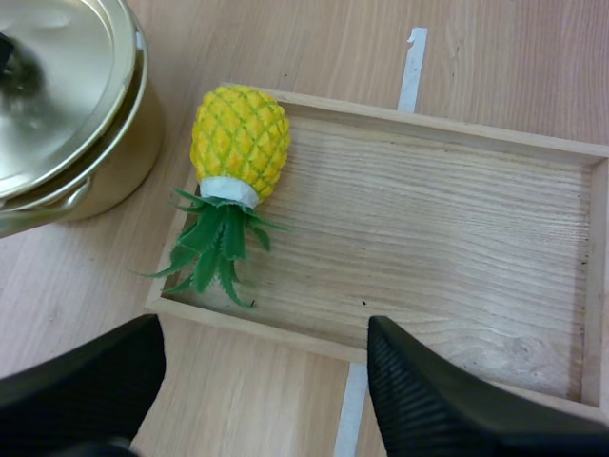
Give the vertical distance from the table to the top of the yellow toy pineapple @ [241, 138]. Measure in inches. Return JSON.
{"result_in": 2.6}

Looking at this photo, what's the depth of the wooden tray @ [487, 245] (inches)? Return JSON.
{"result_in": 9.0}

